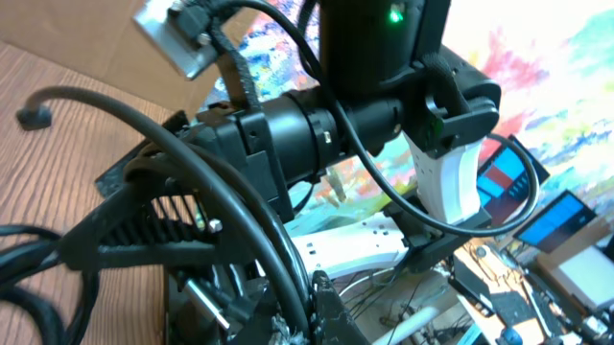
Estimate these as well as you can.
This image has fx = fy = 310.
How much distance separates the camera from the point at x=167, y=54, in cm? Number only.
15.5
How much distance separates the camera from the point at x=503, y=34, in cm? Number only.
91.7
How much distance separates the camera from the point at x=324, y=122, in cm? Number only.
19.6
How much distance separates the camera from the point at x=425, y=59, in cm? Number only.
19.9
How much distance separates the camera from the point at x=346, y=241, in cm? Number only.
38.1
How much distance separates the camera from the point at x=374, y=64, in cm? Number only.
18.1
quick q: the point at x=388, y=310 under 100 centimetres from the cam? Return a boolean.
False
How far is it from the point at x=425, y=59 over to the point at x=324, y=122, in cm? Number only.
7.7
